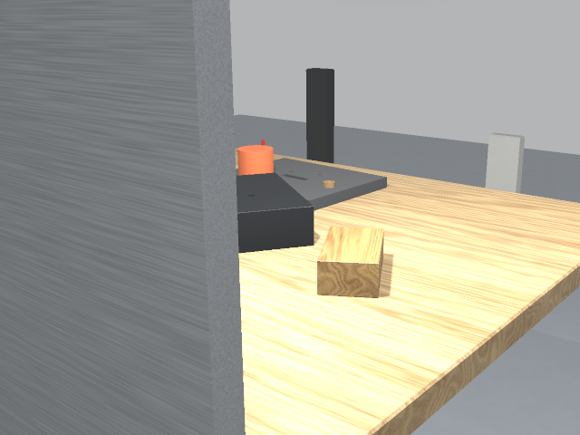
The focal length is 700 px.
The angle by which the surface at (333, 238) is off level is 0°.
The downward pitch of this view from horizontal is 17°.
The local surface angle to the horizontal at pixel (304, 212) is 89°.
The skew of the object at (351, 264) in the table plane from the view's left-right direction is 80°.
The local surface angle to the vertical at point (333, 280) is 0°.
